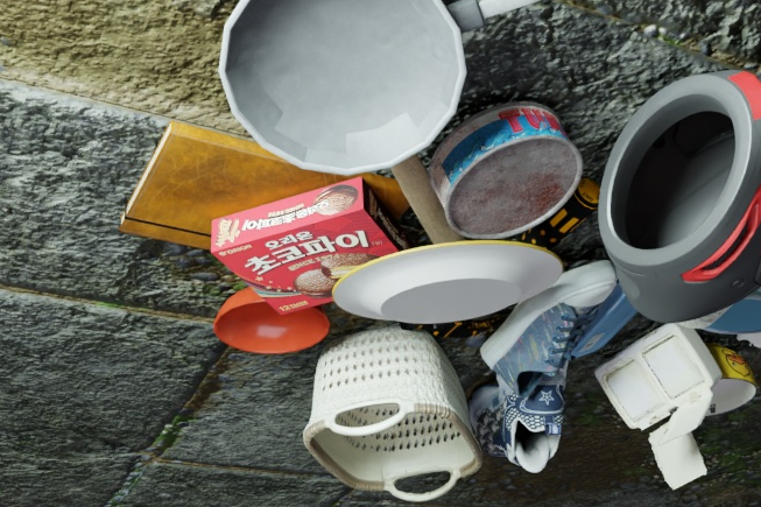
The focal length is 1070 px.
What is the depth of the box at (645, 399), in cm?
129.4
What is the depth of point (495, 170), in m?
0.920
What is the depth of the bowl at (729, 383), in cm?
137.7
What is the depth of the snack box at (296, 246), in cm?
102.5
